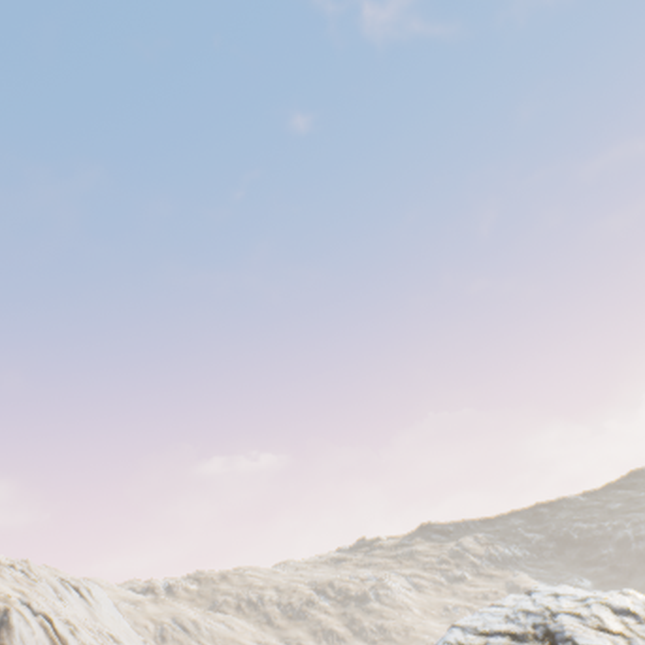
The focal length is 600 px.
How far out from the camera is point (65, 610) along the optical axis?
48105 mm

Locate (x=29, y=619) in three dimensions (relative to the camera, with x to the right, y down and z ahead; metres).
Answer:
(-17.71, 17.68, 38.97)

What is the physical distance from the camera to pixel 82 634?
141 ft

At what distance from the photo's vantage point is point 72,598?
7091 centimetres

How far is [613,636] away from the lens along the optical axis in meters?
22.5

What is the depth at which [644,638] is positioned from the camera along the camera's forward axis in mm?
22113

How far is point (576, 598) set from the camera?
26642 mm

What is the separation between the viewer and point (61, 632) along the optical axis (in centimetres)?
4010

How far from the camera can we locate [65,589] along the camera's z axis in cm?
7202

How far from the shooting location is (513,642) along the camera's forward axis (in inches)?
925

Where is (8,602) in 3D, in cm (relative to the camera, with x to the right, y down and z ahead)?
(-1957, 1718, 4013)
